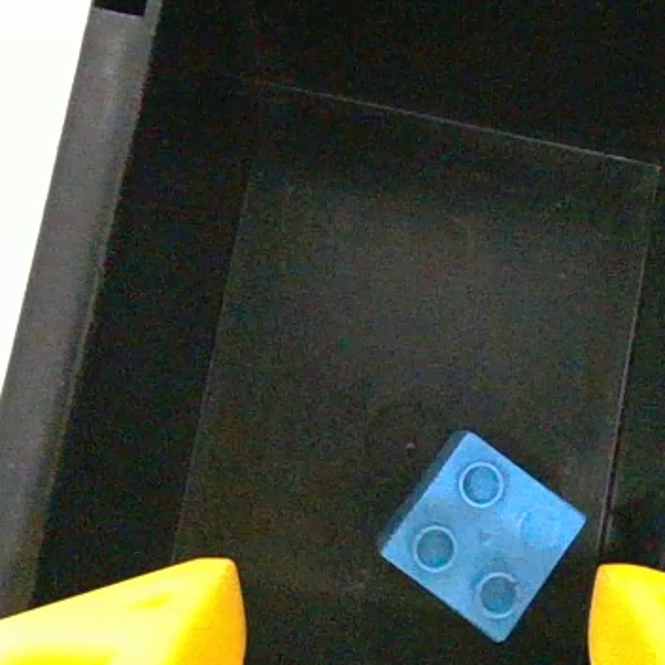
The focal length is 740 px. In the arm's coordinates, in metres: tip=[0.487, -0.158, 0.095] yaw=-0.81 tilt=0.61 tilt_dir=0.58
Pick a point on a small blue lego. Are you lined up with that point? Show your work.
Small blue lego: pixel (482, 537)
Spot straight below the gripper: (386, 540)
Offset right in the picture ≈ 0.020 m
Offset up in the picture ≈ 0.000 m
Picture right, in the arm's axes = (cos(yaw), sin(yaw)) = (cos(-0.81), sin(-0.81)) = (0.689, -0.724)
Picture up, in the arm's axes = (-sin(yaw), cos(yaw)) = (0.724, 0.689)
Move = offset right * picture right + offset up * picture up = 0.020 * (0.689, -0.724) + 0.000 * (0.724, 0.689) = (0.014, -0.014) m
New position = tip + move = (0.487, -0.158) + (0.014, -0.014) = (0.501, -0.172) m
Distance to move = sqrt(0.014^2 + (-0.014)^2) = 0.01980 m
Lined up (within 0.02 m)? 0.01980 < 0.02, so yes
